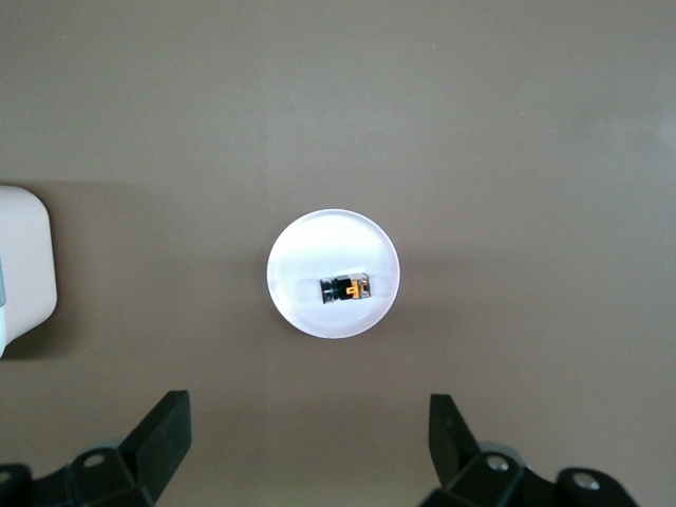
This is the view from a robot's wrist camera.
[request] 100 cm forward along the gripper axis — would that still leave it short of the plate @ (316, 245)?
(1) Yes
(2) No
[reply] 2
